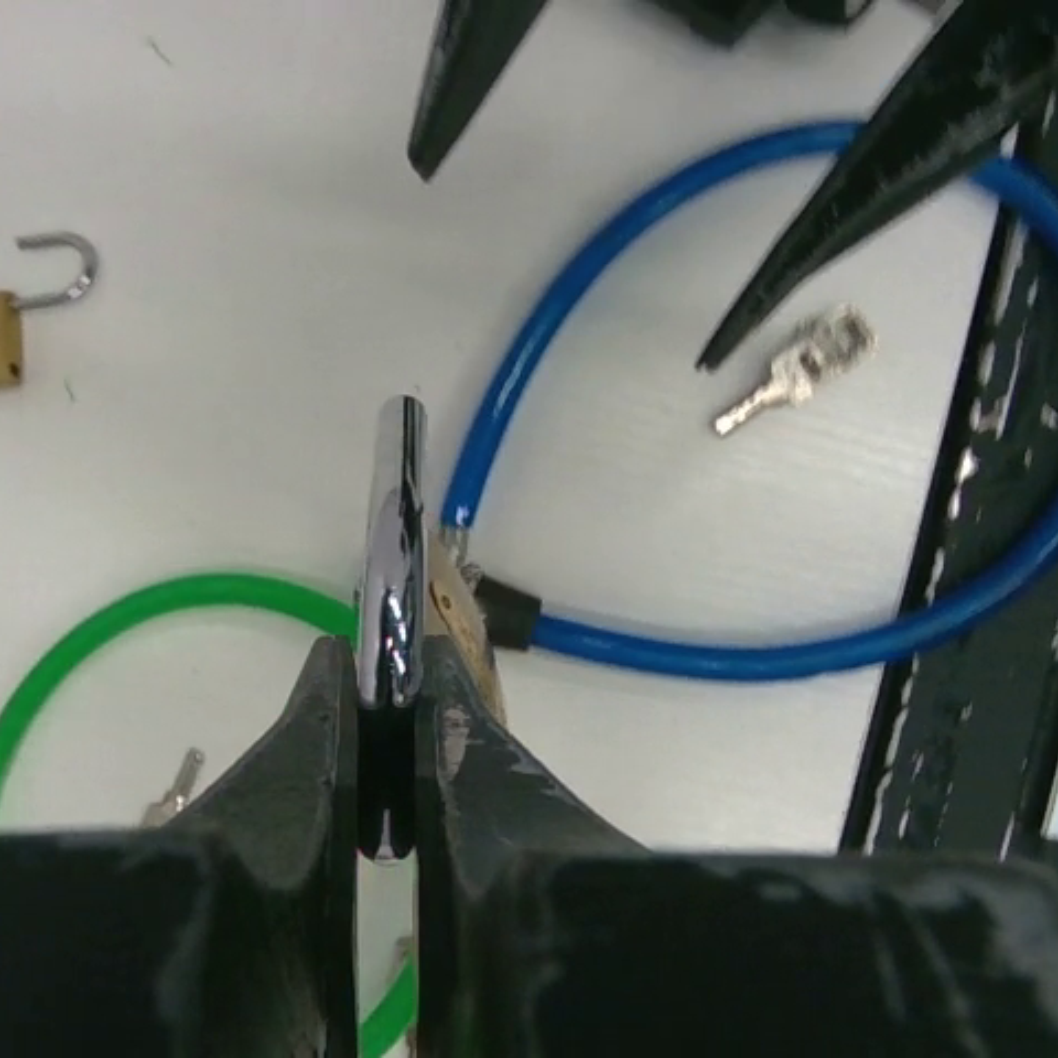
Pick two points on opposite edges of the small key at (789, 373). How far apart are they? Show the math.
Real size: about 5.9 cm
Edge pixels: (715, 427), (865, 319)
Apparent size = sqrt((865 - 715)^2 + (427 - 319)^2) = 185 px
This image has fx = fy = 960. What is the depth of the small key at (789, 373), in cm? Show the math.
Distance from the camera = focal length * real size / apparent size = 960 * 5.9 / 185 = 30.6 cm
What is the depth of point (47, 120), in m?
0.377
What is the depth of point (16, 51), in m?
0.382
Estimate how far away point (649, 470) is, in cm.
32.3
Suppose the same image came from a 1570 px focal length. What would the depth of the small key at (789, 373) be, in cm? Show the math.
Distance from the camera = focal length * real size / apparent size = 1570 * 5.9 / 185 = 50.1 cm
